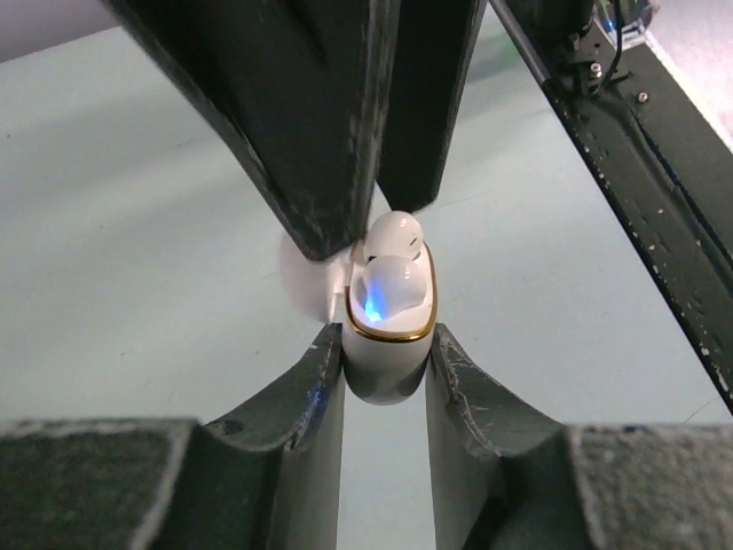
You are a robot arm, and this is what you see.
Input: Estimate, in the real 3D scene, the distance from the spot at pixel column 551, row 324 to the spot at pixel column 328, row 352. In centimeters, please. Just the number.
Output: 32.5
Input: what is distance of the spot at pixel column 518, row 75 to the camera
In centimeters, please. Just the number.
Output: 52.1
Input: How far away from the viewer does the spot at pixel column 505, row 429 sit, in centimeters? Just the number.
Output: 7.3
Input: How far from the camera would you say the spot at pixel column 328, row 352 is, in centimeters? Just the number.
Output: 12.0
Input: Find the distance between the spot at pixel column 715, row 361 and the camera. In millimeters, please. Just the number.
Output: 362
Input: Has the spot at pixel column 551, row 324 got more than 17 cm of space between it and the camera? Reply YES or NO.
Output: YES.
